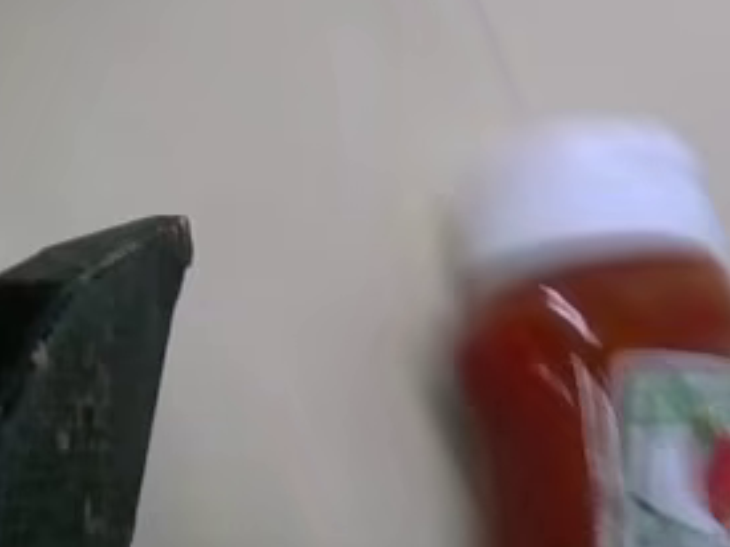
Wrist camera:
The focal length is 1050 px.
Find the depth of point (9, 423). Roughly is fine. Use a full sentence. Answer: The photo places point (9, 423) at a depth of 68 millimetres.
Find the depth of point (91, 330). Roughly is fine. Use a full sentence. Answer: The photo places point (91, 330) at a depth of 80 millimetres.
Find the depth of point (553, 272). Roughly is fine. Use a full sentence. Answer: The photo places point (553, 272) at a depth of 185 millimetres.
Find the depth of point (49, 532). Roughly is fine. Use a full sentence. Answer: The photo places point (49, 532) at a depth of 74 millimetres.
